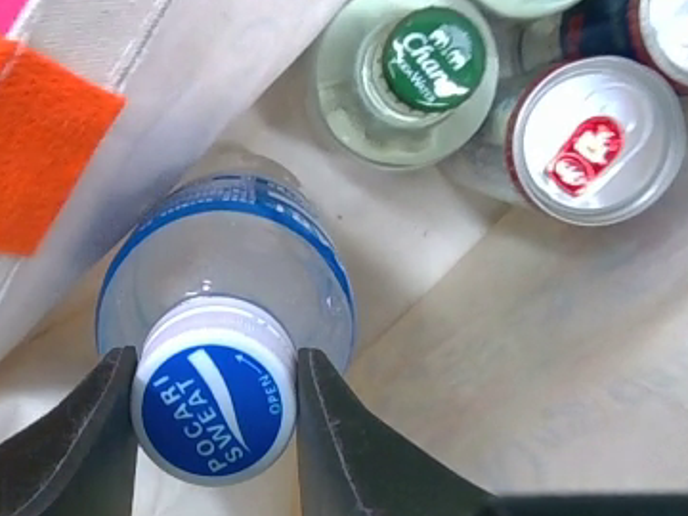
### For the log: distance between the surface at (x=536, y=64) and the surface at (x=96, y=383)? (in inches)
11 in

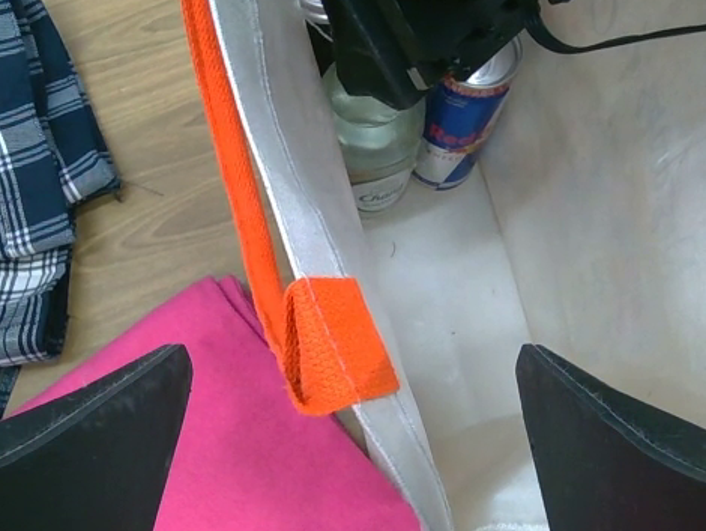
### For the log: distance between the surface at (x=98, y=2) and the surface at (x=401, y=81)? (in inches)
15 in

